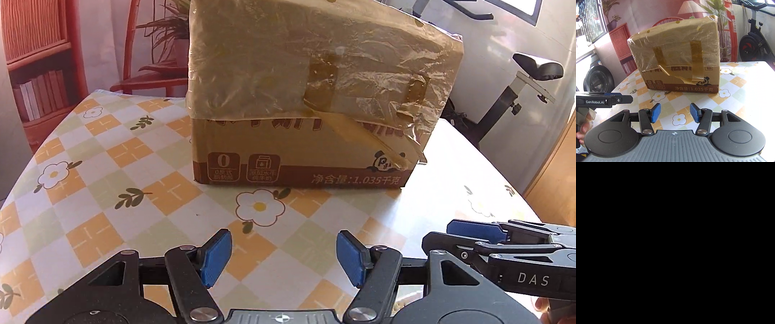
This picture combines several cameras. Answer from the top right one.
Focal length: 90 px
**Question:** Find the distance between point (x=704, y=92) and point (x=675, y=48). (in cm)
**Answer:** around 16.6 centimeters

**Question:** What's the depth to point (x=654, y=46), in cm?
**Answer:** around 25.2 centimeters

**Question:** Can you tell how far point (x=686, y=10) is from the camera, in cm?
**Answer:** around 60.1 centimeters

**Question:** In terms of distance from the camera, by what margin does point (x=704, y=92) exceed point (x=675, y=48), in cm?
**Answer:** around 5.6 centimeters

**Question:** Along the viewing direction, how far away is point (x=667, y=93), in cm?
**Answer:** around 34.8 centimeters

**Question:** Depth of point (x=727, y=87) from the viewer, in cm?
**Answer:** around 28.1 centimeters

